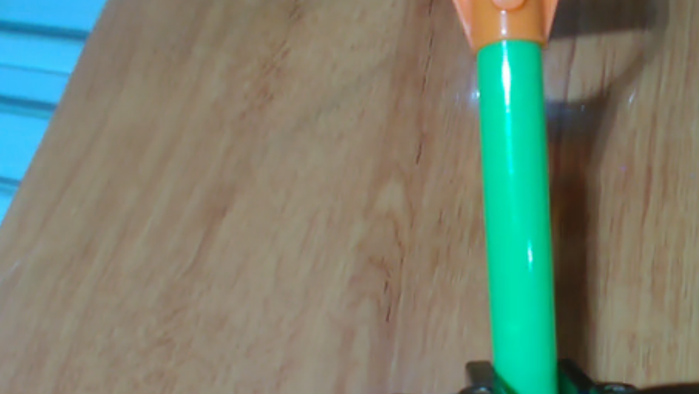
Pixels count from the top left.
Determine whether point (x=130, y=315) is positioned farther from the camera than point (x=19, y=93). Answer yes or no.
no
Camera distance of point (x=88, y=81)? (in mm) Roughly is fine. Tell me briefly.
In this image, the depth of point (x=88, y=81) is roughly 379mm.
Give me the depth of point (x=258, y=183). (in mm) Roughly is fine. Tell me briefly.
Point (x=258, y=183) appears at a camera distance of 327mm.
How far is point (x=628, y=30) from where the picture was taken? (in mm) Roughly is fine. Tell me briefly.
The distance from the camera to point (x=628, y=30) is 309mm.
